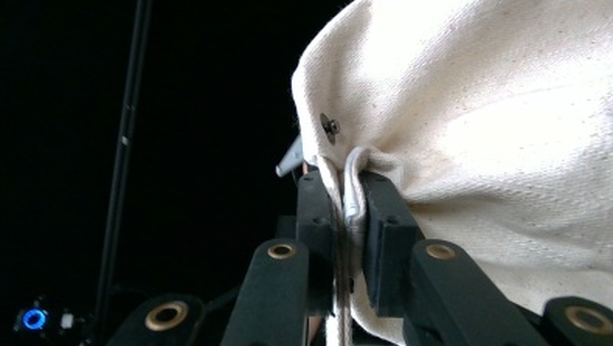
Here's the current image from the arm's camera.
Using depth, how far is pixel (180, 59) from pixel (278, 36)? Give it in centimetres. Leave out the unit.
33
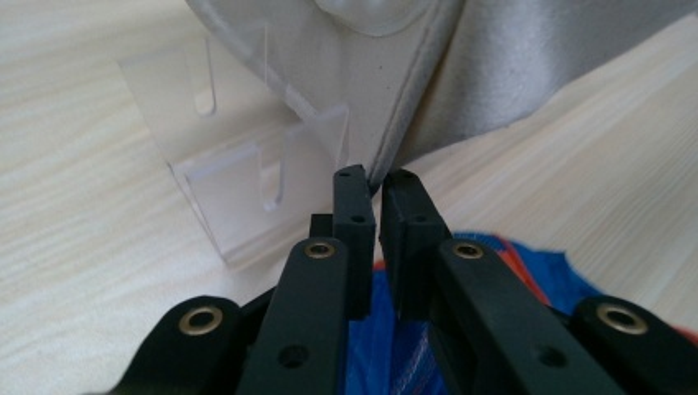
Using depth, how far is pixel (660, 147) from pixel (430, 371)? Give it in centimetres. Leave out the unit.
26
